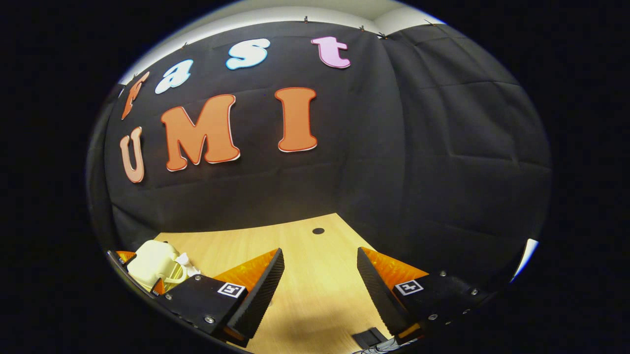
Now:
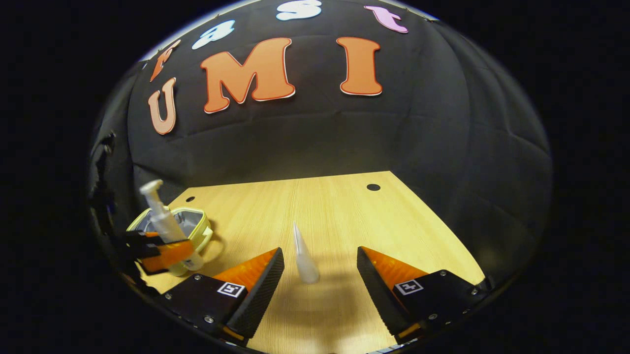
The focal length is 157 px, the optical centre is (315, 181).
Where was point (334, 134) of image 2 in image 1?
[277, 188]
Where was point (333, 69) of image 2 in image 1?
[273, 127]
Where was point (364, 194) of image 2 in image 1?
[310, 238]
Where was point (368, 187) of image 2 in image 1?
[314, 231]
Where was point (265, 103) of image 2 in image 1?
[216, 165]
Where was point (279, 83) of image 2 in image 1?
[226, 146]
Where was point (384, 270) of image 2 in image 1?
on the gripper
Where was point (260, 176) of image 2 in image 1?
[220, 226]
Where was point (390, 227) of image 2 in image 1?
[330, 266]
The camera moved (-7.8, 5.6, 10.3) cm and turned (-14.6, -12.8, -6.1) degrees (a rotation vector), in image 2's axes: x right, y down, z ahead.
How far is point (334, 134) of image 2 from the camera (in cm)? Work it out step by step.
In image 1: (277, 188)
Lens distortion: too large to triangulate
Depth by eye ≈ 58.0 cm
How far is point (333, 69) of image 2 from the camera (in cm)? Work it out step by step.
In image 1: (273, 127)
Lens distortion: too large to triangulate
Depth by eye ≈ 42.1 cm
